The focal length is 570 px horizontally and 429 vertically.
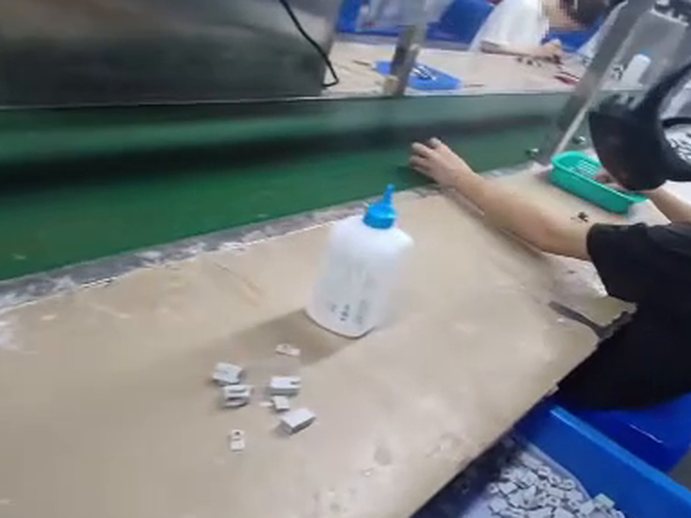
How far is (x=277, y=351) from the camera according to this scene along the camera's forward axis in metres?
0.544

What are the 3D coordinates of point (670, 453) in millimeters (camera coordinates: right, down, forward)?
(541, 427, 824)

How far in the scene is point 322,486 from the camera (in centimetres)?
42.5

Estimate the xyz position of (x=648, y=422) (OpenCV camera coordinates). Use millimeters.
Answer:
(522, 369, 869)

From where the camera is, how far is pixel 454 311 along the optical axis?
25.93 inches

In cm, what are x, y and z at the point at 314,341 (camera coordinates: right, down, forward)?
(-2.8, 11.0, 57.7)

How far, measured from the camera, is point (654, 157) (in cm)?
60.8

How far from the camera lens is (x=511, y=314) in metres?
0.669

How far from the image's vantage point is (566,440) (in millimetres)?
700

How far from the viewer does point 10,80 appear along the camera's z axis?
2.973 ft

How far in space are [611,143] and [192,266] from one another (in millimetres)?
480

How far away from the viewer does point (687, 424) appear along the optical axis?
2.899 ft

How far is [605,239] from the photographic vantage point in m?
0.749
